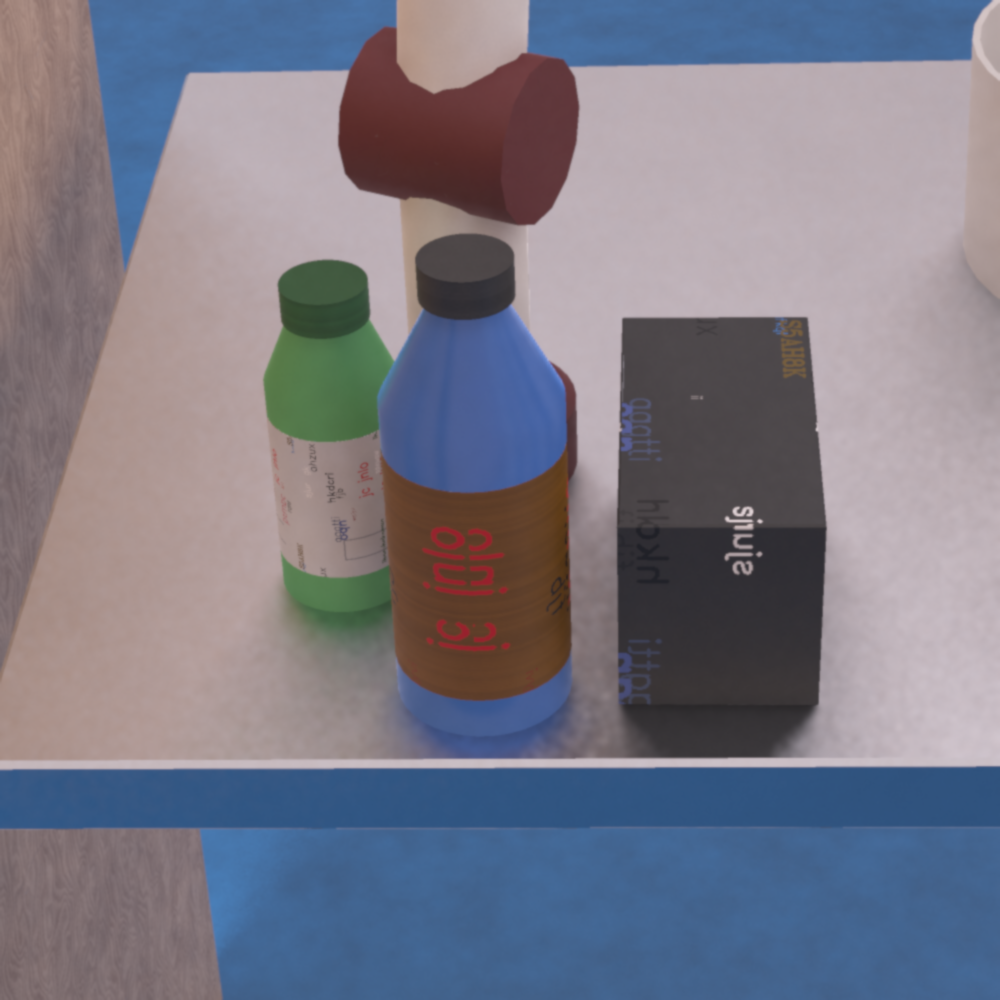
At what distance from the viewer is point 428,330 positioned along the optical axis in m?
0.779

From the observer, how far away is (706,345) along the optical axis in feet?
2.951

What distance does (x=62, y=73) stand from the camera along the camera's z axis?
1.201 metres

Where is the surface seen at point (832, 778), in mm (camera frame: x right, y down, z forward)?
(107, 90, 831)

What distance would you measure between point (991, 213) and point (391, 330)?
25.0 cm

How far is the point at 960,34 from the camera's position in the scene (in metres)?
2.804

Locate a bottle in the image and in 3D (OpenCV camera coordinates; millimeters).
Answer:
(476, 501), at (-7, 0, 790)

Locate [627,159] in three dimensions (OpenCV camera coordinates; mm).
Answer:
(58, -156, 1176)

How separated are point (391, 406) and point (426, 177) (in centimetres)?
11.6

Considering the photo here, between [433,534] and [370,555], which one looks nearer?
[433,534]

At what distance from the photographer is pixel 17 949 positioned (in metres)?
1.099

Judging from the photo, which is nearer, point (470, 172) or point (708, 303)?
point (470, 172)

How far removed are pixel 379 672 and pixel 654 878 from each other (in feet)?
2.918

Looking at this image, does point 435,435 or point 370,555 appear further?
point 370,555

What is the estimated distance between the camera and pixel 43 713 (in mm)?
861

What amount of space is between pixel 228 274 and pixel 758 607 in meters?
0.363

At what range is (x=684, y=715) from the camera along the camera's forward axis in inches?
33.40

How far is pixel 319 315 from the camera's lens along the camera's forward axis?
0.842 metres
